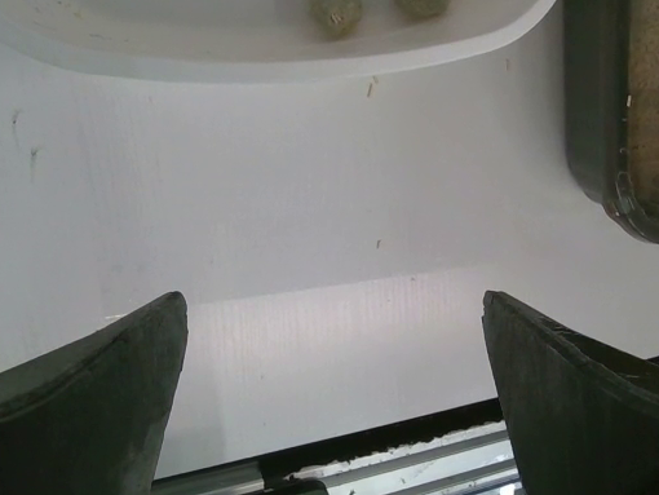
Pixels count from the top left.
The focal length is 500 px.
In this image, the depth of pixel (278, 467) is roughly 0.344 metres.
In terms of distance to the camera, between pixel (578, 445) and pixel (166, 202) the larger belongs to pixel (166, 202).
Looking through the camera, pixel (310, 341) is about 0.327 metres away.
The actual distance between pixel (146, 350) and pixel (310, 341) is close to 0.212 metres.
